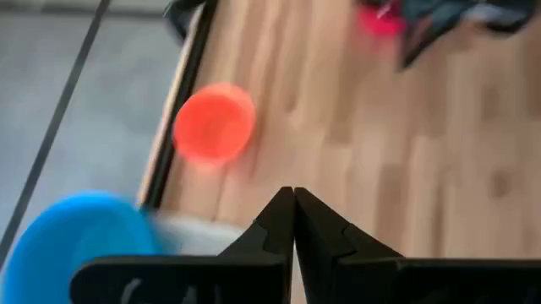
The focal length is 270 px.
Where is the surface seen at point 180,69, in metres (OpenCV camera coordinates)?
(-0.164, -0.150, 0.485)

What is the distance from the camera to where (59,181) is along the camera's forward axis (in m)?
1.381

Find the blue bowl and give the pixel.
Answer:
(77, 241)

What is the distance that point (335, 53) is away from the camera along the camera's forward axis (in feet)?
1.452

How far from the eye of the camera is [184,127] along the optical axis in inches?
16.08

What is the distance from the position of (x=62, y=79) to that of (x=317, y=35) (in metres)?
1.714

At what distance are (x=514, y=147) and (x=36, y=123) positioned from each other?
2013 mm

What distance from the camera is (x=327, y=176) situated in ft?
1.294

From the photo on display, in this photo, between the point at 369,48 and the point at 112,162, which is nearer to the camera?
the point at 369,48

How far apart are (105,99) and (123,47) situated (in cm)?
32.2

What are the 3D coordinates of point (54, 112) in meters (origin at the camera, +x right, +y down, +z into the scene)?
(-1.213, -0.230, 1.506)

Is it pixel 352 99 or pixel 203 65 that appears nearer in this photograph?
pixel 352 99

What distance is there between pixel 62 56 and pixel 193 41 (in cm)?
163.4

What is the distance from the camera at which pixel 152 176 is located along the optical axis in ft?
1.420

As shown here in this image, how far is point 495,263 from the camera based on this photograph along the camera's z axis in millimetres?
36

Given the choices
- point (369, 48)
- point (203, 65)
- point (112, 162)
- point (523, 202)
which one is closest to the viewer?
point (523, 202)

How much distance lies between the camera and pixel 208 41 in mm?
494

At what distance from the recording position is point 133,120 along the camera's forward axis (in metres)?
1.394
